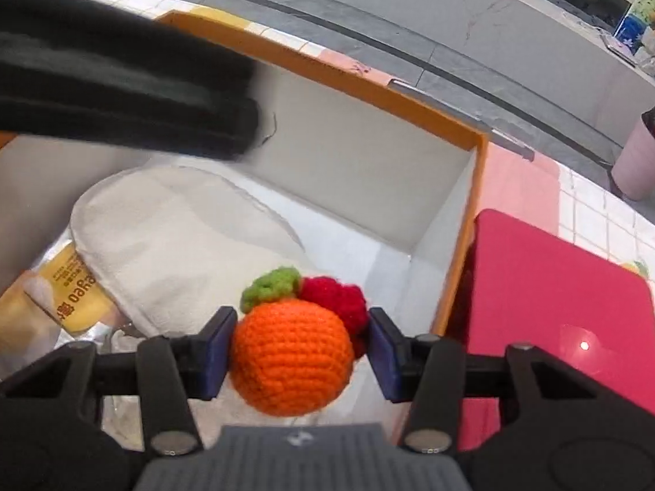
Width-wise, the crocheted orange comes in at 3 centimetres.
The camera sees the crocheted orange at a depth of 10 centimetres.
